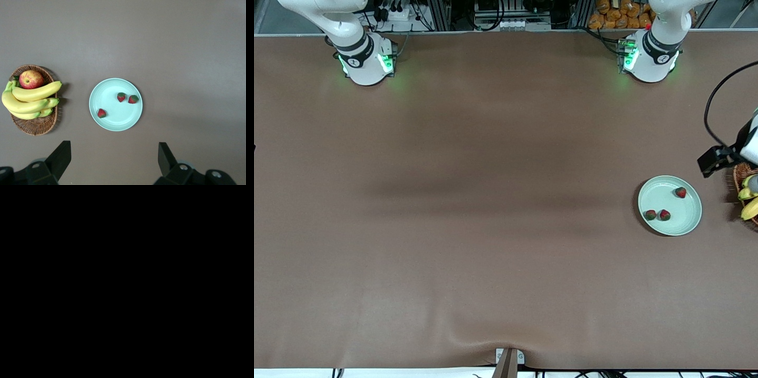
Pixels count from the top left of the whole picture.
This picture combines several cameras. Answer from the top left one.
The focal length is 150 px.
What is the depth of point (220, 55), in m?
0.506
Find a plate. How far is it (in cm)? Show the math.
Position in the image: (115, 115)
Edges: (88, 104), (142, 104)
Size in the image = 142 - 88 = 54 px
Actual size ≈ 20.0 cm
Distance from the camera = focal length × actual size / size in the image = 150 × 20.0 / 54 = 55.6 cm
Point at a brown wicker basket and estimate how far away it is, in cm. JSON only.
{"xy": [34, 125], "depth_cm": 61.0}
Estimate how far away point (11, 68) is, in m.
0.601
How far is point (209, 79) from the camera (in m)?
0.521
